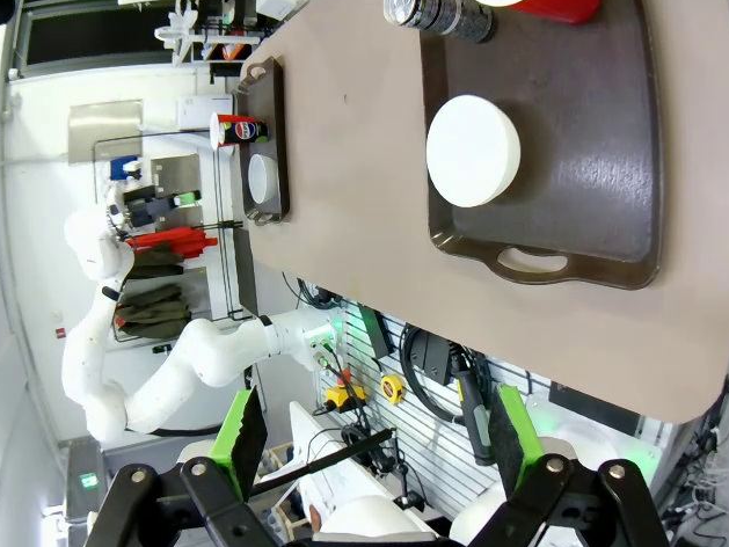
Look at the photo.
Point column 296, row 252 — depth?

94.0 cm.

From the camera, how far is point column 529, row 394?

62.0 cm.

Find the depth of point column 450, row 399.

79.1 cm.

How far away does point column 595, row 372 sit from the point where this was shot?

37.2 cm.

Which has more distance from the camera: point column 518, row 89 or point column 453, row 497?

Point column 453, row 497.

